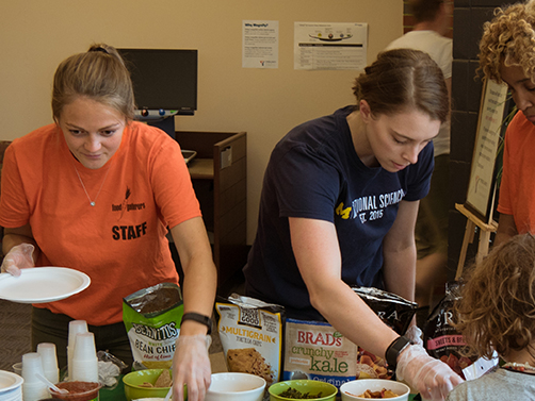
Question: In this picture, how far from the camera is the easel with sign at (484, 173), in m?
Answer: About 3.807m.

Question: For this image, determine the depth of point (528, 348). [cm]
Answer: Approximately 204.5cm.

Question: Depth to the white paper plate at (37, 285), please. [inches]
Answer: 105.7in, roughly.

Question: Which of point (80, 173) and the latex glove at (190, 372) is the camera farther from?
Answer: I'd go with point (80, 173).

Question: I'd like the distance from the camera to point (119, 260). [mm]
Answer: That's 2857mm.

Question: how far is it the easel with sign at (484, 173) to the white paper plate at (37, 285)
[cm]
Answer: They're about 171.0cm apart.

